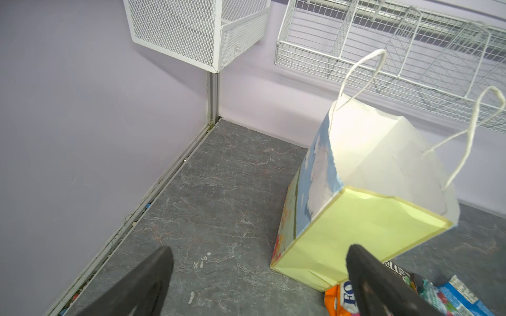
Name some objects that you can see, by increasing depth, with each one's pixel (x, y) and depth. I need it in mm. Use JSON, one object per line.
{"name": "yellow paper bag", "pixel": [326, 181], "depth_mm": 188}
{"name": "white wire basket", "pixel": [207, 35], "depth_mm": 232}

